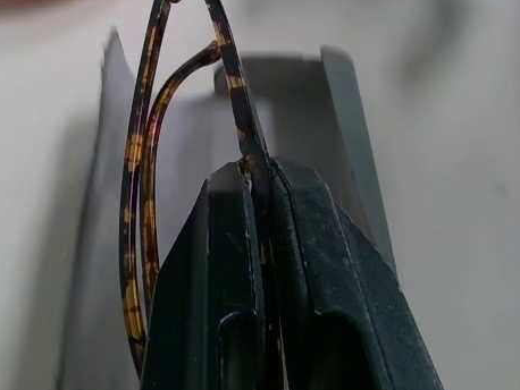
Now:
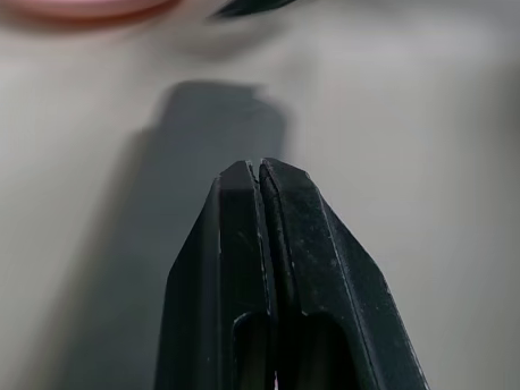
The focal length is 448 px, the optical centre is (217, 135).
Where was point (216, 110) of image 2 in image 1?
hidden
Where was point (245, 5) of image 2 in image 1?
moved
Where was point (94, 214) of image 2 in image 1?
hidden
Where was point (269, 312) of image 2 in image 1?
on the gripper
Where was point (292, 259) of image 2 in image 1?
on the gripper
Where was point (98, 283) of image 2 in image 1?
hidden
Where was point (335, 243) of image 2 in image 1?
on the gripper
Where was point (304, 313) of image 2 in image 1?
on the gripper
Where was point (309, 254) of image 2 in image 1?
on the gripper
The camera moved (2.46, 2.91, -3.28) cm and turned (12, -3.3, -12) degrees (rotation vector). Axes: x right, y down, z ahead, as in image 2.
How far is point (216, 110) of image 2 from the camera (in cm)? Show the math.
In image 1: hidden, so can't triangulate
Depth ≈ 25.0 cm
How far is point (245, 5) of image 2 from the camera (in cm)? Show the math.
In image 1: it moved, so can't triangulate
Depth ≈ 26.5 cm
